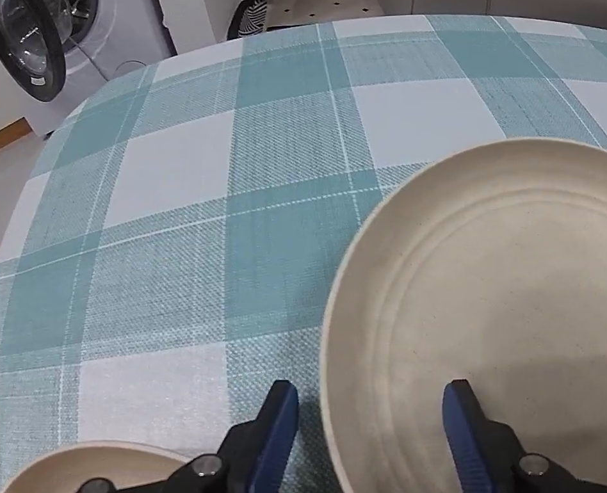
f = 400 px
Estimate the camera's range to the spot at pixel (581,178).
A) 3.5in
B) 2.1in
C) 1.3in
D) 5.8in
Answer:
D
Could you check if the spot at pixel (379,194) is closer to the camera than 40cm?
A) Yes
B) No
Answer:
A
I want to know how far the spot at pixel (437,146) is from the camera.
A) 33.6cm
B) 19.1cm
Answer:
B
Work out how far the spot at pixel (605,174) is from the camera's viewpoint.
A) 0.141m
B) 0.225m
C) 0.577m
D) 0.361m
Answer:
A
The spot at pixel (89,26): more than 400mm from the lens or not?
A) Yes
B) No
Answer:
A
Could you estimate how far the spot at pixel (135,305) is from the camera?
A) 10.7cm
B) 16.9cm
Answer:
B
